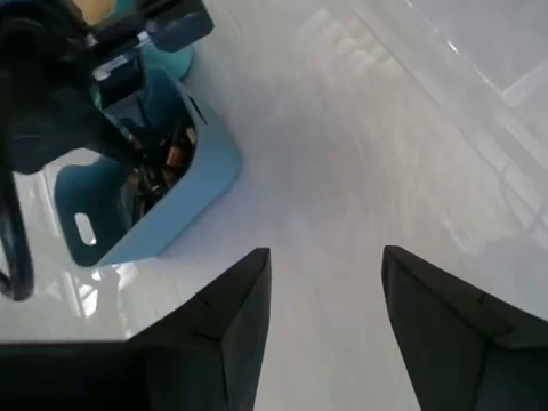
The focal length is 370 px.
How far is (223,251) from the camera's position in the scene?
0.974 feet

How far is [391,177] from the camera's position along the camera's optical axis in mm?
234

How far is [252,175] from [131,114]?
96 millimetres

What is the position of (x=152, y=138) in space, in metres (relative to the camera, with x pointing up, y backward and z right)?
(0.050, -0.285, -0.091)

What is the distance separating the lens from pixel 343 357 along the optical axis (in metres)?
0.23

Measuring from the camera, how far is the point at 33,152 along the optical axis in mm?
182

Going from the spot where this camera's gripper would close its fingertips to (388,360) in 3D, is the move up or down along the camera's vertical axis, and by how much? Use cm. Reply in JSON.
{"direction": "down", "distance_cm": 7.4}

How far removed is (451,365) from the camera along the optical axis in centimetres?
6.9

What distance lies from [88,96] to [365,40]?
183 millimetres

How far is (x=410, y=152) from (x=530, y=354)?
195 mm

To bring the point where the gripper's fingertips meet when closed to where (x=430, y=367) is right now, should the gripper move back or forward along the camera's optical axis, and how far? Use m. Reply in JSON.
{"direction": "back", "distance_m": 0.032}

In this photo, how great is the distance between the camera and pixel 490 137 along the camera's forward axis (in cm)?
20.7

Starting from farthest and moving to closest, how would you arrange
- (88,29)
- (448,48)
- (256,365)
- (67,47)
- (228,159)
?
1. (228,159)
2. (448,48)
3. (88,29)
4. (67,47)
5. (256,365)

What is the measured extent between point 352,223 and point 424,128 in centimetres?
7.5

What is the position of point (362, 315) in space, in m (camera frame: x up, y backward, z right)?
(-0.069, -0.231, 0.056)

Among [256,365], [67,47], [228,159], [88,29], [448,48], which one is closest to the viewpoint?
[256,365]

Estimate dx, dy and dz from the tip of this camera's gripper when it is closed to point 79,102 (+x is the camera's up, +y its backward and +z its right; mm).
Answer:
(65, -63, -103)

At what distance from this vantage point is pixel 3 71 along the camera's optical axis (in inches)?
6.11

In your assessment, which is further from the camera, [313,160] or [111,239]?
[111,239]

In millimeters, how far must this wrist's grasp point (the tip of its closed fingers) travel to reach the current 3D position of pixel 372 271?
134

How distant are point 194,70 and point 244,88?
6.6 centimetres

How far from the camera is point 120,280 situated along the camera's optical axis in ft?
1.17

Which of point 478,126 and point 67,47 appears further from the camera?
point 478,126

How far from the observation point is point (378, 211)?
23.5 cm

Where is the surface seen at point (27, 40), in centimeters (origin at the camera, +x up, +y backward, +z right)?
(6.9, -15.8, -10.2)

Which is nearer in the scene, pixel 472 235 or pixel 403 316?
pixel 403 316
